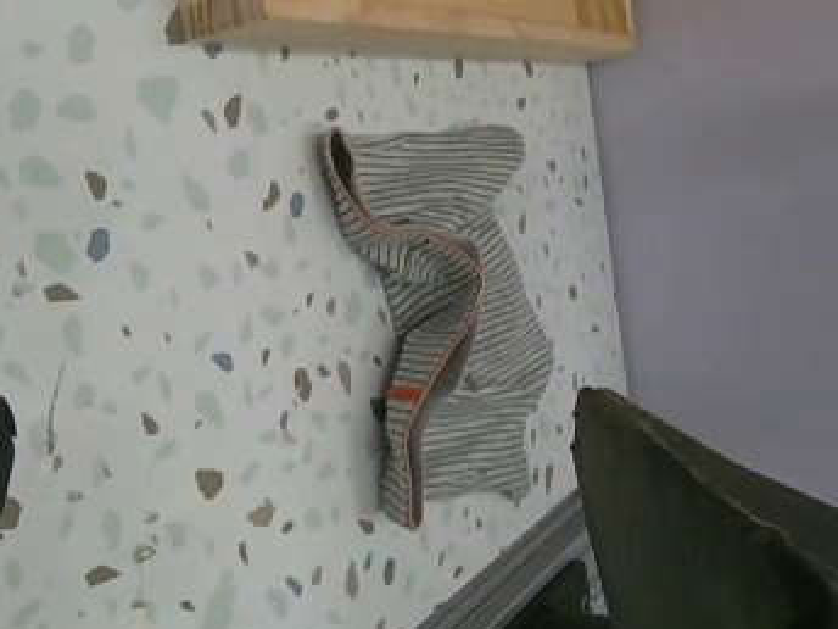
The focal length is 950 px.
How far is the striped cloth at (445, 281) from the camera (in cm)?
67.2
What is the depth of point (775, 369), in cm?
88.1
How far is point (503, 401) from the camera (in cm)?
71.9
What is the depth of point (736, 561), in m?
0.089
